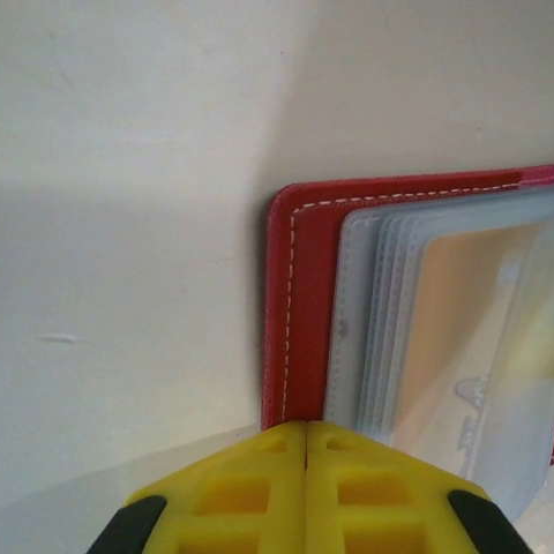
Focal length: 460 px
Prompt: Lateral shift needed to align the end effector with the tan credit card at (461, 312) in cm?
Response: 3.2 right

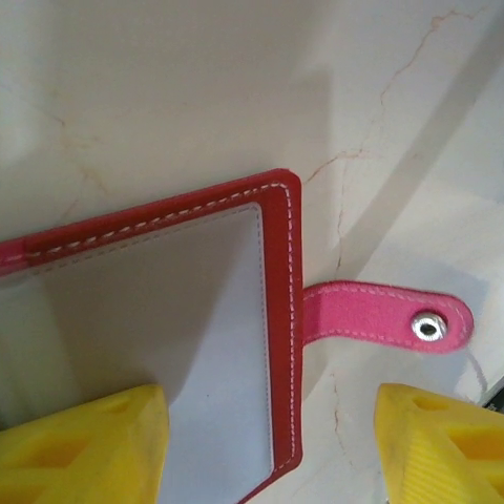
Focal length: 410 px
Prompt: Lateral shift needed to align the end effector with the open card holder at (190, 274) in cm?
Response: 1.7 left

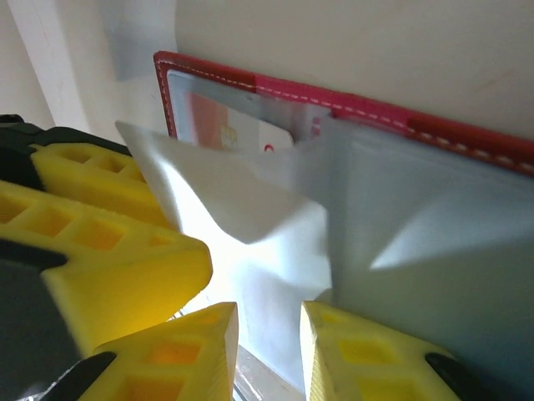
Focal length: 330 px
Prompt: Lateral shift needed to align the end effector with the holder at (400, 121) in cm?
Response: 2.3 right

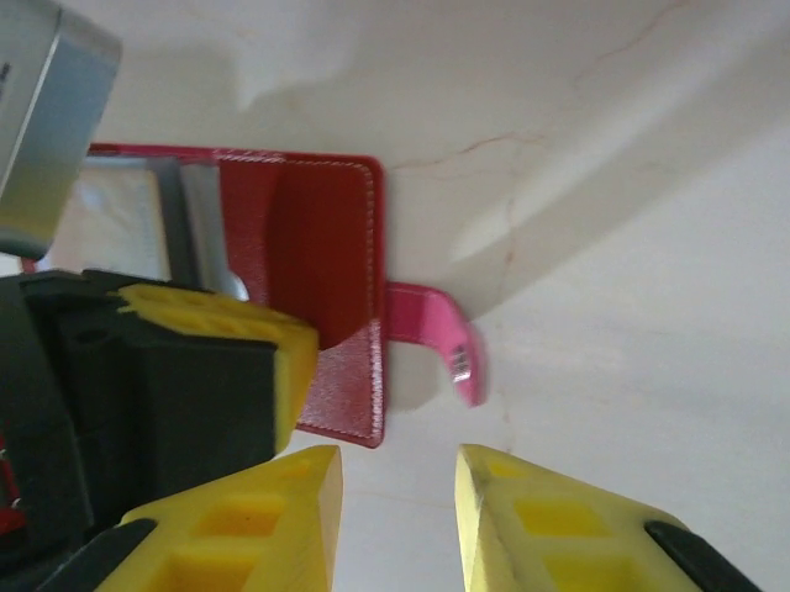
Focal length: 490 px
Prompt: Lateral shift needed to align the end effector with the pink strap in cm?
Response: 1.2 right

